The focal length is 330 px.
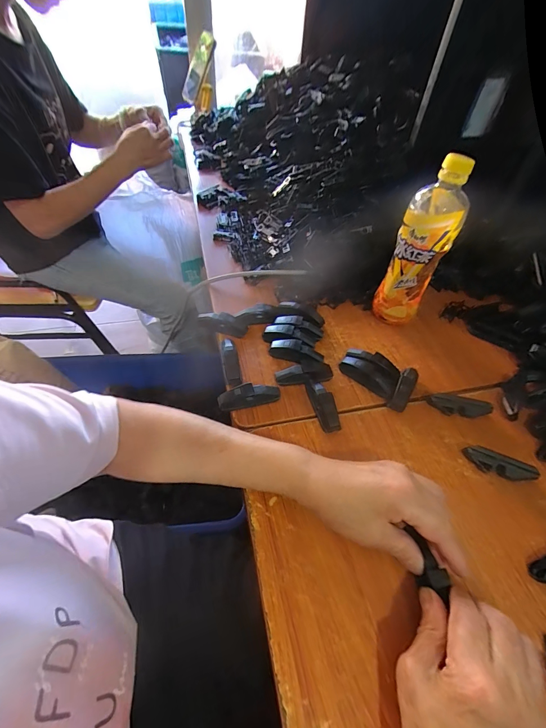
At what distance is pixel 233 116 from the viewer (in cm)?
94.7

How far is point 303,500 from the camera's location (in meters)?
0.292

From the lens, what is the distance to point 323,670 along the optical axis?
0.835ft

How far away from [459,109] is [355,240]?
0.994 feet

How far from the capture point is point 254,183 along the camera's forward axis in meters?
0.723

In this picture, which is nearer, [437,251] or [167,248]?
[437,251]

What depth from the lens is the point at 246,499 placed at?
331mm

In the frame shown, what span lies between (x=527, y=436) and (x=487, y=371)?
0.103 metres

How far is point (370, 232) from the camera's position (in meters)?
0.560

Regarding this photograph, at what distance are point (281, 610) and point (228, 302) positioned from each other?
0.413m

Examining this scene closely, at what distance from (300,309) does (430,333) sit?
0.673ft

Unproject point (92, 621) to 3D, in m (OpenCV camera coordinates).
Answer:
(-0.133, 0.189, 0.244)

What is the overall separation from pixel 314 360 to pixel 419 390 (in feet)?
0.464

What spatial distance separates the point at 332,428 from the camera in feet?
1.223

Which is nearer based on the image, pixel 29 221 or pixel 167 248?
pixel 29 221

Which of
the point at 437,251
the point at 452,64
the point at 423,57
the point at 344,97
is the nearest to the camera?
the point at 437,251

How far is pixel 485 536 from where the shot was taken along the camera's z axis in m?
0.327

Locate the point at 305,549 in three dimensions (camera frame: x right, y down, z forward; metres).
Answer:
(0.030, 0.172, 0.308)

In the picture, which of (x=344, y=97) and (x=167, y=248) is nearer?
(x=344, y=97)

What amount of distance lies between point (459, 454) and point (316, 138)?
67.4cm

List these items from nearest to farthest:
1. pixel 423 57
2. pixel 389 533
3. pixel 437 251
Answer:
pixel 389 533
pixel 437 251
pixel 423 57

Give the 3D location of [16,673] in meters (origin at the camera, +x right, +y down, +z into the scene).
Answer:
(-0.142, 0.172, 0.184)

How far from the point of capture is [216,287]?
1.809ft
